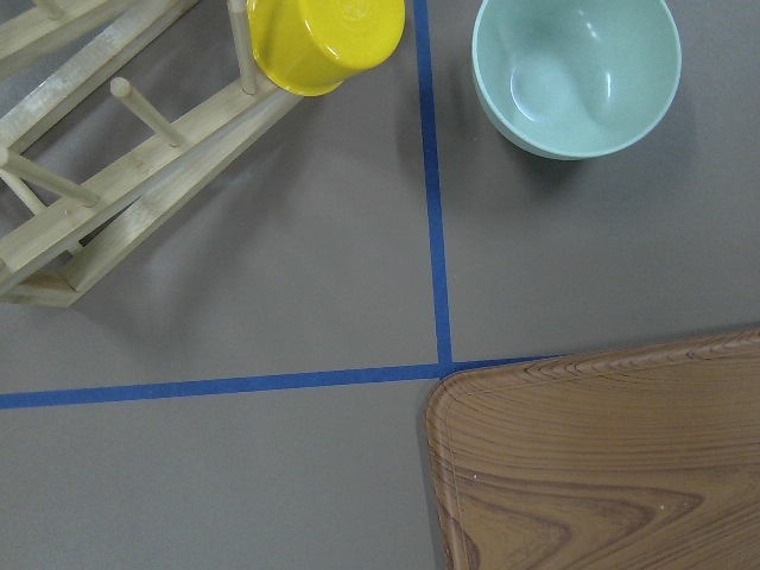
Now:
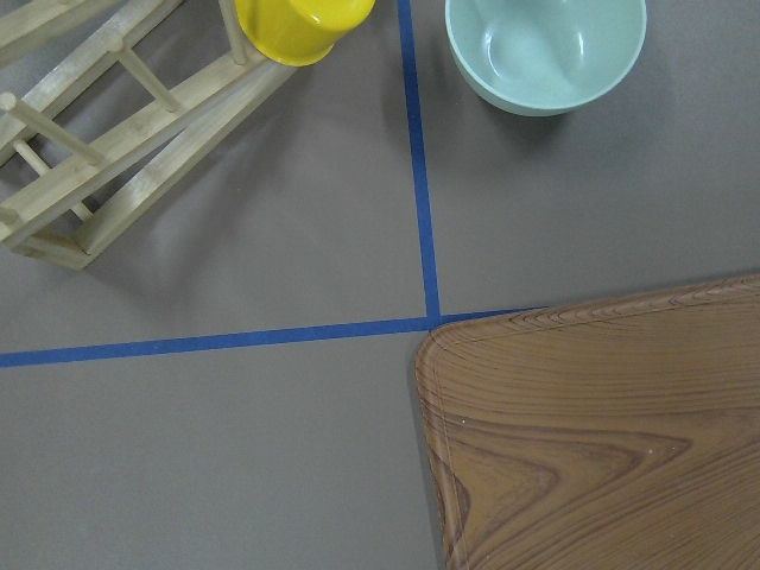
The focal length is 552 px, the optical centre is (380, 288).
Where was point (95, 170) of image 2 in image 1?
[90, 212]
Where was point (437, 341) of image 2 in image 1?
[449, 391]
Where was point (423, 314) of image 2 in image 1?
[434, 360]
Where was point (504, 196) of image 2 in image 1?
[521, 238]
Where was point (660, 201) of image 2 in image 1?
[681, 248]
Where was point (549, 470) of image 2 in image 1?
[560, 527]
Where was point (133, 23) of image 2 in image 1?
[129, 37]
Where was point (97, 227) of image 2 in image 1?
[88, 263]
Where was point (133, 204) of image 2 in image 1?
[127, 239]
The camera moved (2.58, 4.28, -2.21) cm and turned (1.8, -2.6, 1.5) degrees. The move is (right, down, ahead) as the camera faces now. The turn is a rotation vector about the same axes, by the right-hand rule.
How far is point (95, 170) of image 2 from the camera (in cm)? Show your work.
Match in image 1: (90, 212)
Lens distortion: small
Corrected for the turn = (90, 212) rotated by (-1.8, 2.6, -1.5) degrees = (121, 238)
Parallax in y = 238 − 170 = 68 px
Pixels from centre = 238 − 288 = -50 px
Depth = (focal length × move down − pixels from centre × move ahead) / parallax = (552 × 4.28 − (-50) × (-2.21)) / 68 = (2362.56 − 110.5) / 68 = 2252.06 / 68 = 33.1 cm
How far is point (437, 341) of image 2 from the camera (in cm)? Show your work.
Match in image 1: (449, 391)
Lens distortion: small
Corrected for the turn = (449, 391) rotated by (-1.8, 2.6, -1.5) degrees = (478, 408)
Parallax in y = 408 − 341 = 67 px
Pixels from centre = 408 − 288 = 120 px
Depth = (focal length × move down − pixels from centre × move ahead) / parallax = (552 × 4.28 − 120 × (-2.21)) / 67 = (2362.56 − (-265.2)) / 67 = 2627.76 / 67 = 39.2 cm
